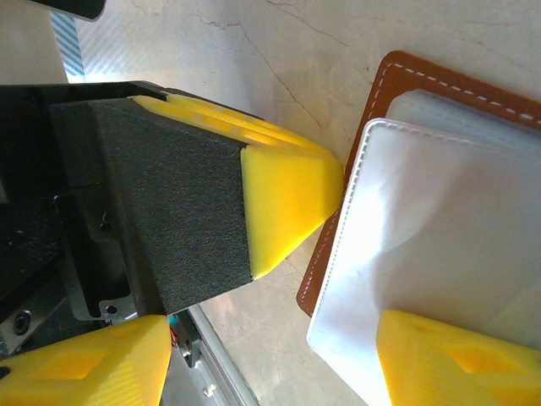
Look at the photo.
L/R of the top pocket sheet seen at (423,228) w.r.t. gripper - Right.
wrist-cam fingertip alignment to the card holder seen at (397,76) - Right 3.2 cm, up 6.4 cm.
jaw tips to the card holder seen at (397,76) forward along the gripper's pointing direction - 2.2 cm.
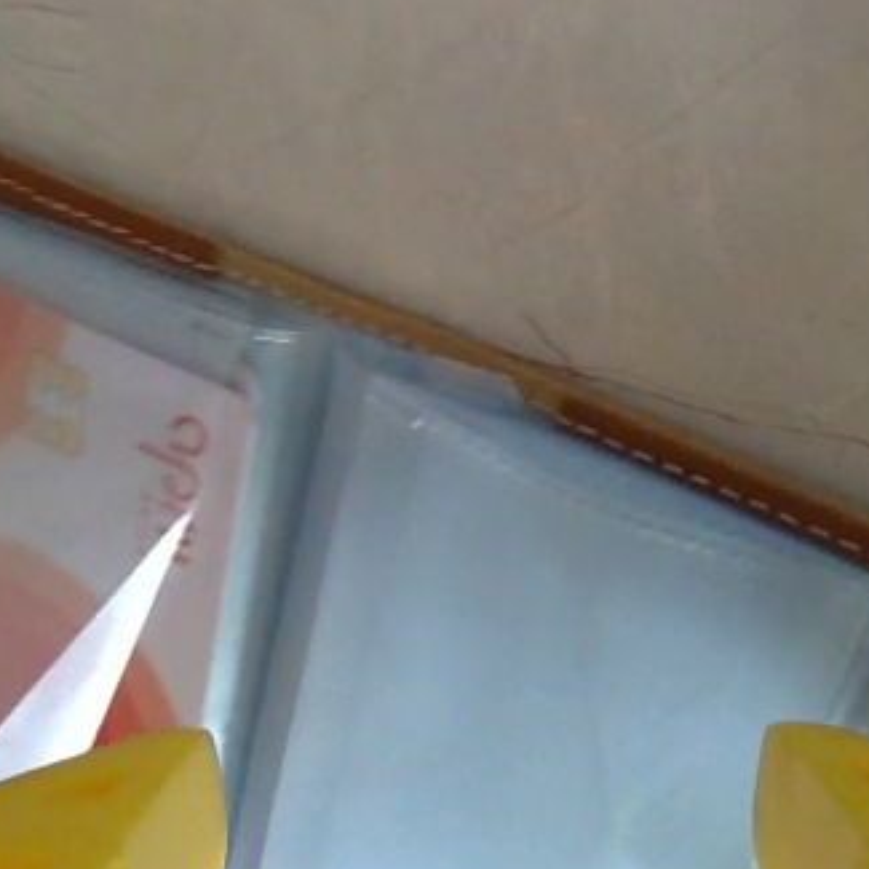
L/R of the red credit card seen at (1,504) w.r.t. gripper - Left.
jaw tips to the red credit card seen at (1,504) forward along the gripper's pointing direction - 4.6 cm.
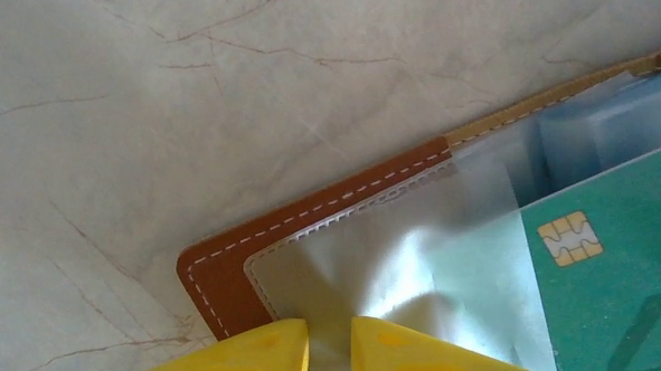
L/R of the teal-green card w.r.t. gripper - Right.
